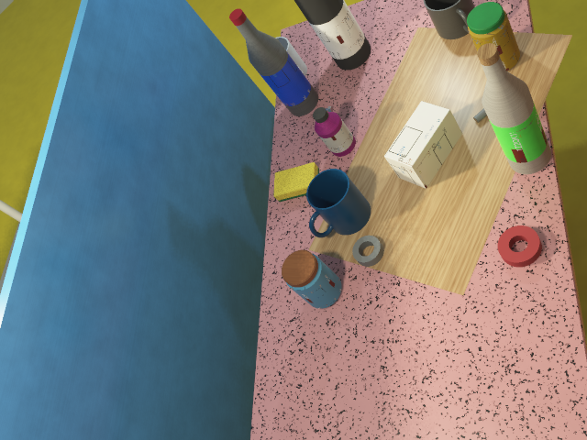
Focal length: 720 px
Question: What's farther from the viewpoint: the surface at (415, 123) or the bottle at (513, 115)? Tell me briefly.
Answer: The surface at (415, 123), by depth.

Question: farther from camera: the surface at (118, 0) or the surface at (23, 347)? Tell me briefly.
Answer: Probably the surface at (118, 0).

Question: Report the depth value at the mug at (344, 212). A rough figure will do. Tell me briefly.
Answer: 1.4 m.

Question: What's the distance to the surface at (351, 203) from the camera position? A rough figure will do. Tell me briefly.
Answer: About 1.4 m from the camera.

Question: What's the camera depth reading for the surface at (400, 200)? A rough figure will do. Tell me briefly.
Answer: About 1.4 m.

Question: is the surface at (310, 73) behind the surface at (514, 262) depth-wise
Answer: Yes

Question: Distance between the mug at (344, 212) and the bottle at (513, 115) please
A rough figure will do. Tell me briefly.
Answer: Straight line: 0.4 m.

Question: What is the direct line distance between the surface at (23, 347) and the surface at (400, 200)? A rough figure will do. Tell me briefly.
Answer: 0.7 m

